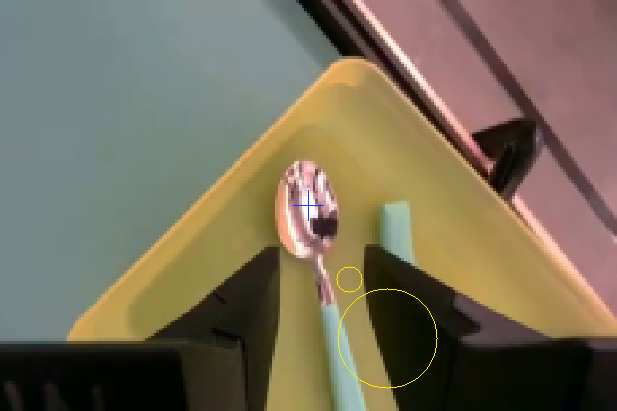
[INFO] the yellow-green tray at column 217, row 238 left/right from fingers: Left 5.4 centimeters
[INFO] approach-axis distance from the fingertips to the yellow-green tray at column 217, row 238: 9.4 centimeters
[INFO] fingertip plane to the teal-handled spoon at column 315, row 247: 8.3 centimeters
